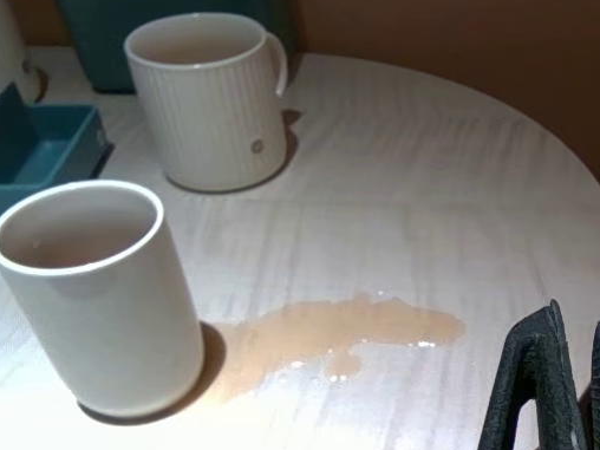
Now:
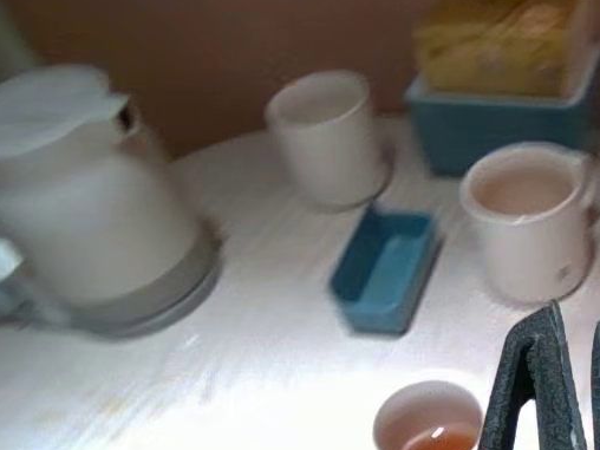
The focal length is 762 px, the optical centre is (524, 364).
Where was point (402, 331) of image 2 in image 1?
hidden
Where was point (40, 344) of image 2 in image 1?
out of view
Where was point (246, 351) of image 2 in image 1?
out of view
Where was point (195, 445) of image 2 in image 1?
out of view
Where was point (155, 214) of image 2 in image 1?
out of view
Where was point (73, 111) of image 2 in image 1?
out of view
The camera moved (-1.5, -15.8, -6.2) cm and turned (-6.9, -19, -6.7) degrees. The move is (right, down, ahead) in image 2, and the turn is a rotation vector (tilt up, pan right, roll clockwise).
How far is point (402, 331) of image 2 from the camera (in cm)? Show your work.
In image 1: hidden, so can't triangulate
Depth ≈ 62.5 cm
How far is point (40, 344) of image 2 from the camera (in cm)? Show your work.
In image 1: out of view, so can't triangulate
Depth ≈ 68.0 cm
